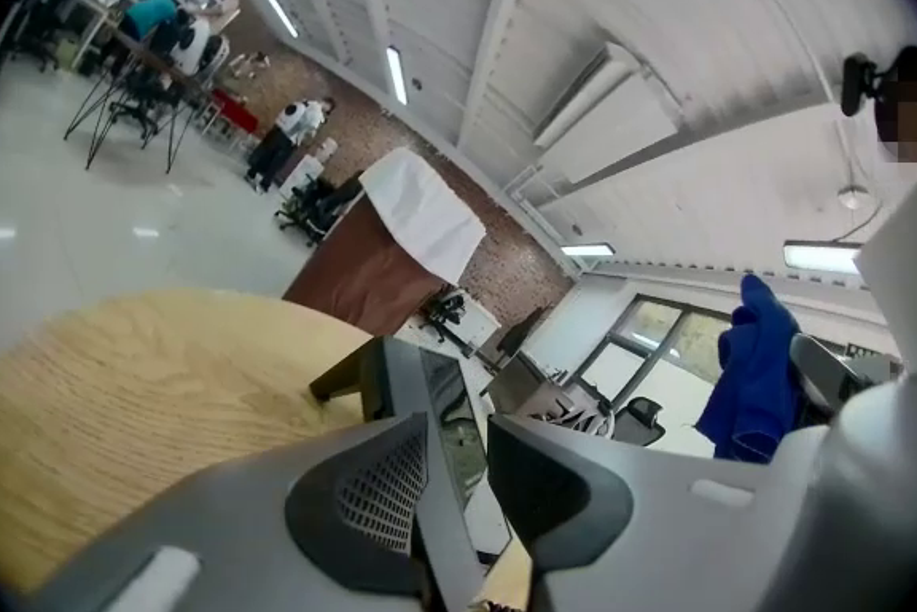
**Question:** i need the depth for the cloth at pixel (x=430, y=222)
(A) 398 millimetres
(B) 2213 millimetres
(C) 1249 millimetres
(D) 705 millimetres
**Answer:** (D)

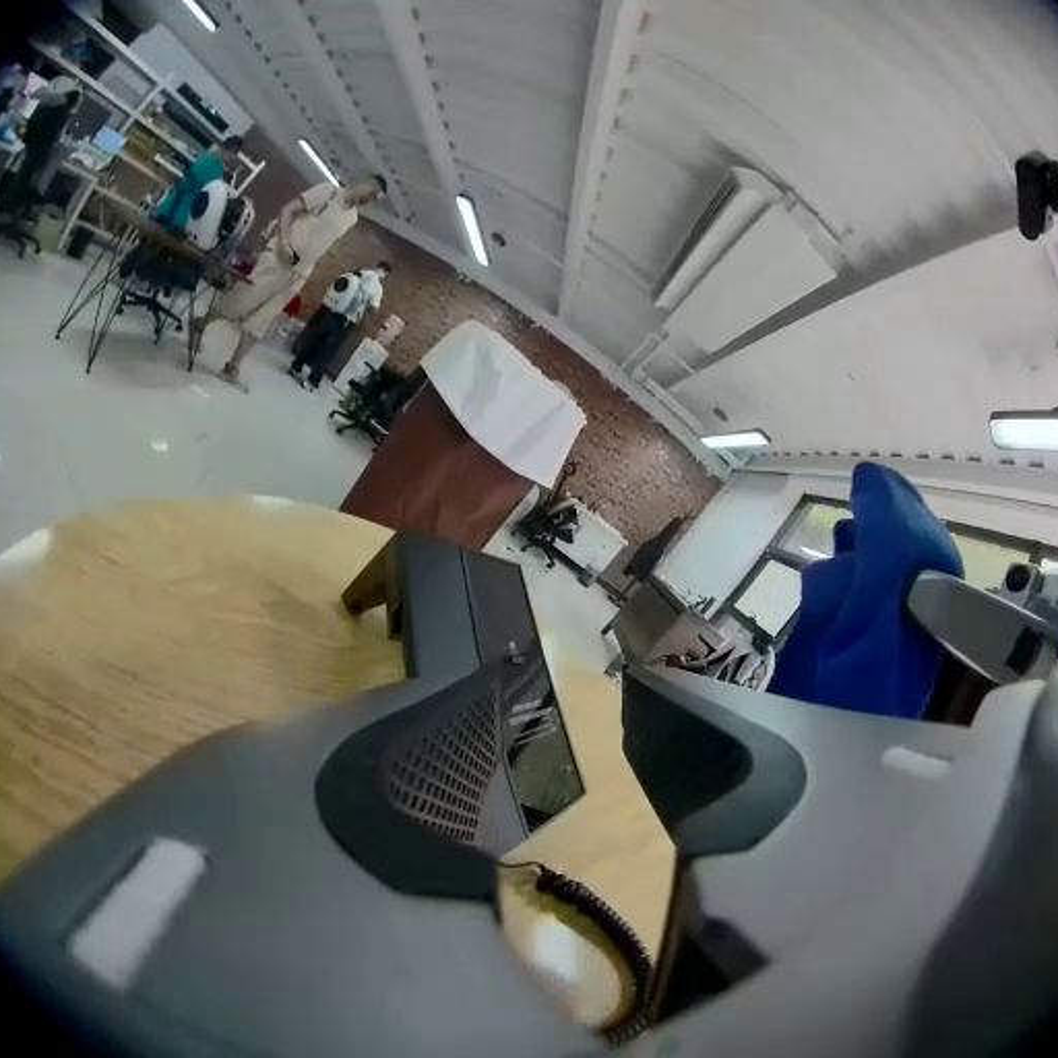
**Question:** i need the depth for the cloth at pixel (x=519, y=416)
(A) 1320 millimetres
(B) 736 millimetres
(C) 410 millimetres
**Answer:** (B)

